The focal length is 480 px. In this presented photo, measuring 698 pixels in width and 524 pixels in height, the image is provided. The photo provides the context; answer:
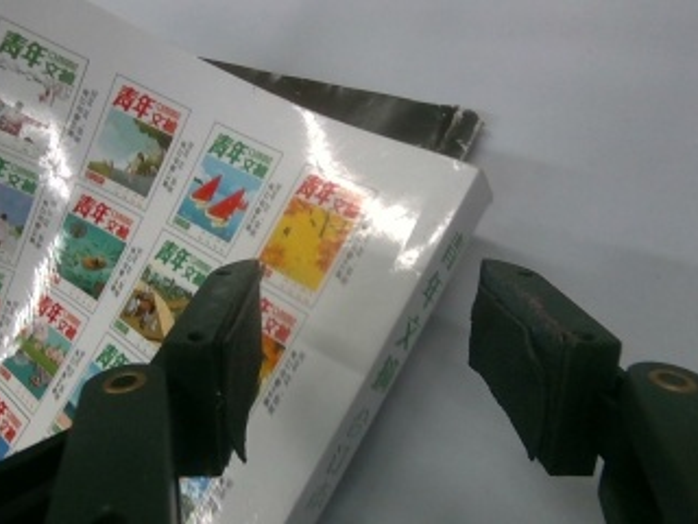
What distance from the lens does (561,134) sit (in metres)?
0.150

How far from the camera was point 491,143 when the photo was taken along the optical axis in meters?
0.159

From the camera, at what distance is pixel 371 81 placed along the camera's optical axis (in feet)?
0.620

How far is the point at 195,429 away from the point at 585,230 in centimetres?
11.8

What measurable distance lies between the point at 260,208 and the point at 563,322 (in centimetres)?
8.9

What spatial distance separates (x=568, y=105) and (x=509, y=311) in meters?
0.100

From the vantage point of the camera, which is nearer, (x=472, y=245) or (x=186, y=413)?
(x=186, y=413)

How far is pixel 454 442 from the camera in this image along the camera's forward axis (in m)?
0.133

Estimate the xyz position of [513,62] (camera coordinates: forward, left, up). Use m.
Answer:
(0.166, -0.056, 0.069)

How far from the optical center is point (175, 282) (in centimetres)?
14.2

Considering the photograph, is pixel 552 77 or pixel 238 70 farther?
pixel 238 70

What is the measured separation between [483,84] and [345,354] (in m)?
0.109

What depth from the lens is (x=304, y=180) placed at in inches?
5.19

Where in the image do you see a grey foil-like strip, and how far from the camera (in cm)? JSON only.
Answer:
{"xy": [378, 108], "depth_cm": 17.5}

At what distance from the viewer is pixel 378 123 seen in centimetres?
17.4

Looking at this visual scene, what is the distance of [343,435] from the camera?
0.121 meters

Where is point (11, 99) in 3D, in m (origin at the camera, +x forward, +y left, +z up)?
(0.159, 0.118, 0.057)

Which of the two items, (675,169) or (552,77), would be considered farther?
(552,77)
